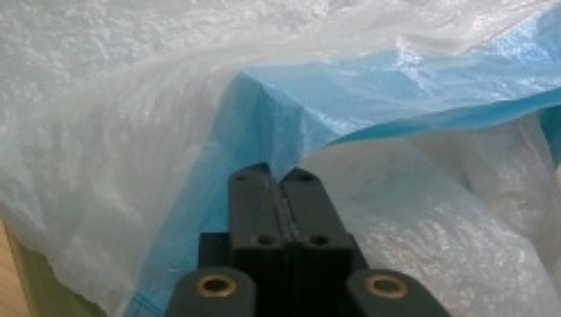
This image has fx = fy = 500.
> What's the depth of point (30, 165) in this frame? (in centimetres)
12.6 cm
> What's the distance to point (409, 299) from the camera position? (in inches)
2.7 in
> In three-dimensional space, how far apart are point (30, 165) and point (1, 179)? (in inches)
0.4 in
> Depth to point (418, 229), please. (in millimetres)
130 mm
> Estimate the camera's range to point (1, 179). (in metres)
0.127 m
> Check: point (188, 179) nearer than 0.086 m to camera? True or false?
false
